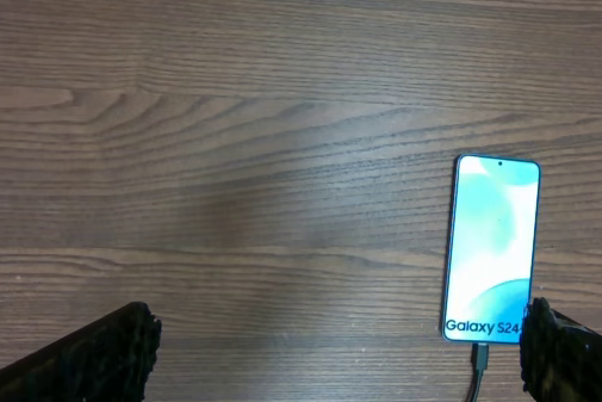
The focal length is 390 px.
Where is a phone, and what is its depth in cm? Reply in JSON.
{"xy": [492, 227], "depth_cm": 33.0}
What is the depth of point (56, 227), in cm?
29.9
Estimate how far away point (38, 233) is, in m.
0.298
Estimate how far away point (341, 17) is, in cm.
32.6
